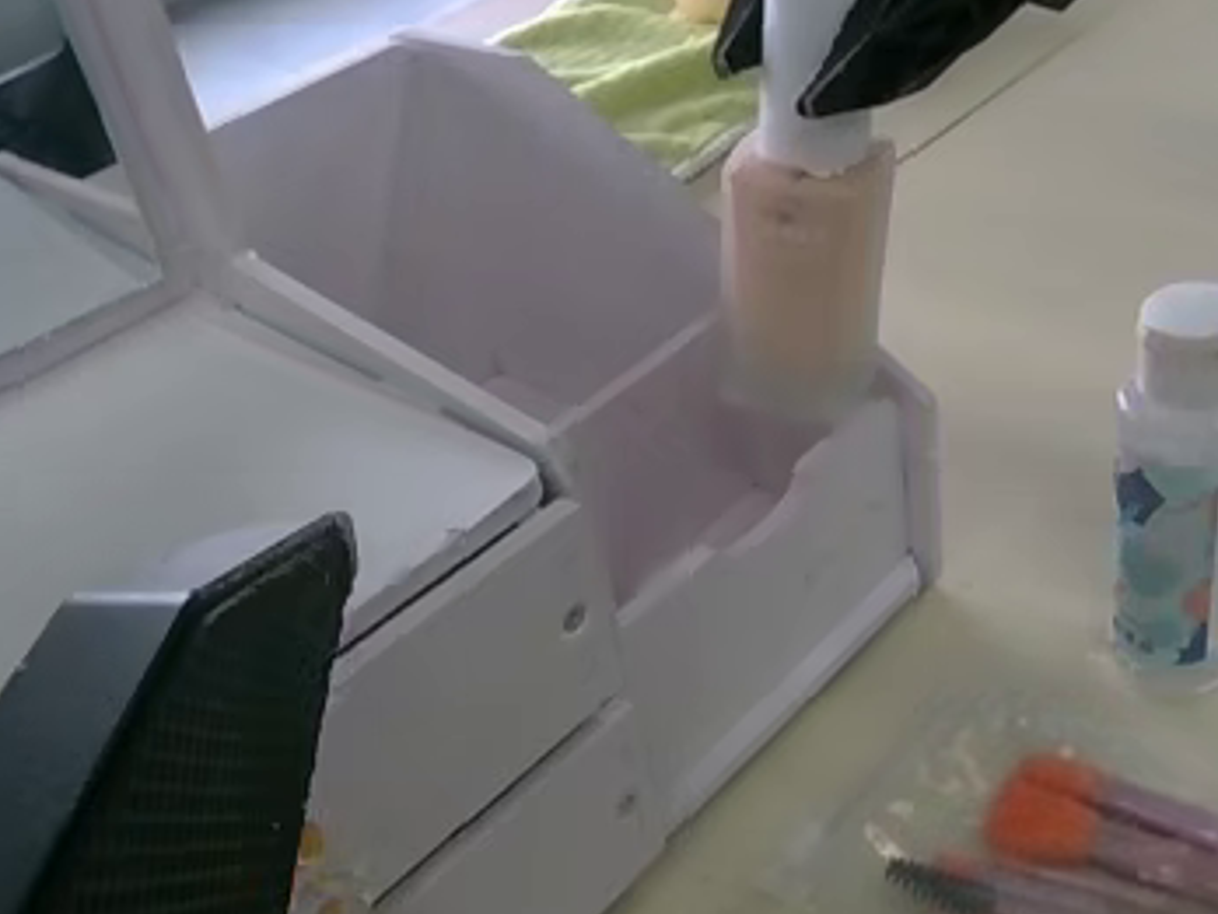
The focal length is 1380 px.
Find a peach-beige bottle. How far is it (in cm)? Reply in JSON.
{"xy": [810, 180], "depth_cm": 31.3}
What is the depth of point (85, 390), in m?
0.298
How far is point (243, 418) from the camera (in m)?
0.280
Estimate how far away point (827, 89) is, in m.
0.293
